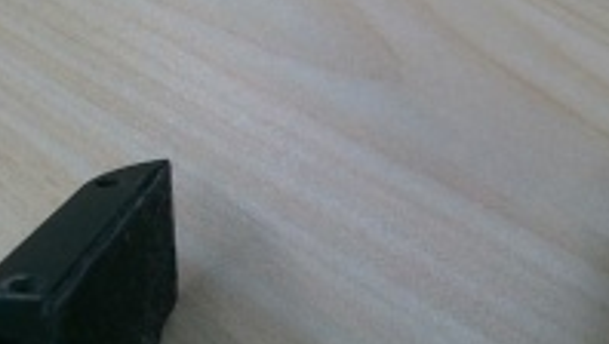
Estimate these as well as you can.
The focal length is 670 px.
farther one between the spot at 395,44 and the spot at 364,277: spot at 395,44
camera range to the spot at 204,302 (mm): 110
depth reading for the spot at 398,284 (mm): 109
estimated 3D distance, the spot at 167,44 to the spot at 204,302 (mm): 53
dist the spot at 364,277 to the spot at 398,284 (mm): 6
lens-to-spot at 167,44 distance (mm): 134
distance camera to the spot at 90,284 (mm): 65
